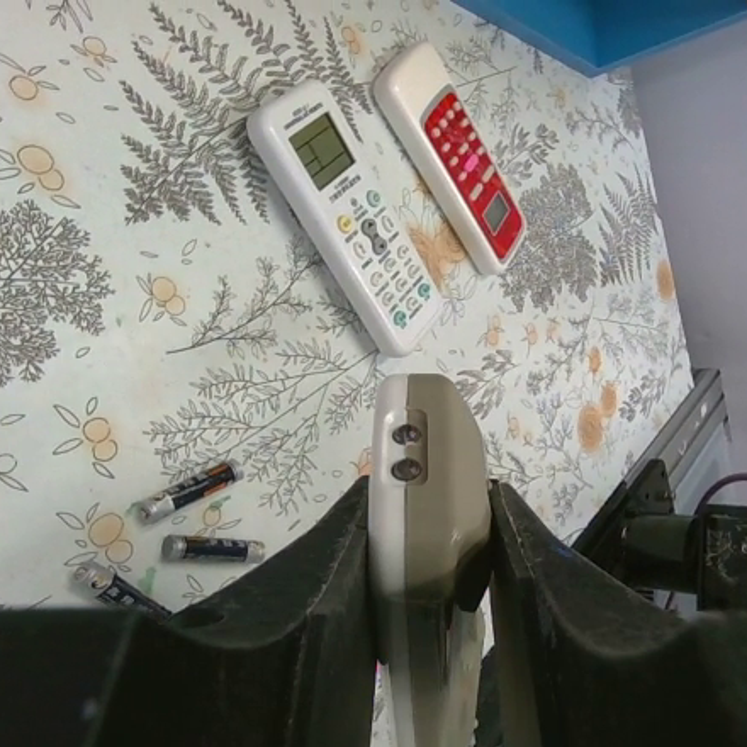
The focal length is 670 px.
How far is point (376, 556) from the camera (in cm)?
11.2
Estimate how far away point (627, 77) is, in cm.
60.5
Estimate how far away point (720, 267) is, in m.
0.691
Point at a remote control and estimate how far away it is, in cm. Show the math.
Location: (299, 128)
Edge pixels: (279, 97), (419, 338)
Size in pixels = √((419 - 279)² + (338 - 97)²) = 279 px
Real size ≈ 12.7 cm
Distance from the camera = focal length × real size / size in pixels = 670 × 12.7 / 279 = 30.5 cm
